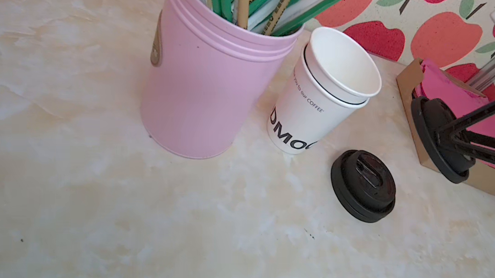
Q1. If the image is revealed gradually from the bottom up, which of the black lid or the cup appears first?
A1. the black lid

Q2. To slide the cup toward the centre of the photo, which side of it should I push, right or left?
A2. right

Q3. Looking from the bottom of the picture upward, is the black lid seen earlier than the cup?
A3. yes

